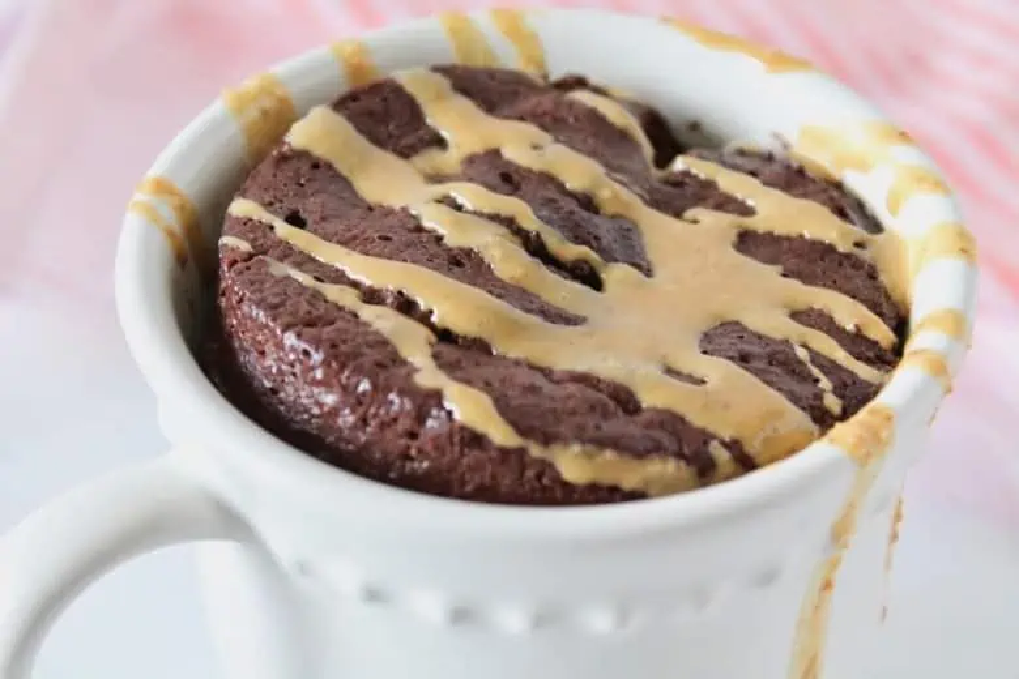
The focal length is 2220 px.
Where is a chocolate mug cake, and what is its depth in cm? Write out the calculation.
Position in the image: (546, 295)
Opposite edges: (222, 269), (902, 321)
Apparent size = √((902 − 222)² + (321 − 269)²) = 682 px
Real size ≈ 7.9 cm
Depth = focal length × real size / apparent size = 2220 × 7.9 / 682 = 25.7 cm
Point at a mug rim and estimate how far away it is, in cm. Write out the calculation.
Position in the image: (442, 511)
Opposite edges: (128, 334), (925, 419)
Apparent size = √((925 − 128)² + (419 − 334)²) = 802 px
Real size ≈ 8.6 cm
Depth = focal length × real size / apparent size = 2220 × 8.6 / 802 = 23.8 cm
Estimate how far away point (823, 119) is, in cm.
28.9
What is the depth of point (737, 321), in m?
0.257
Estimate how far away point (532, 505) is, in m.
0.234
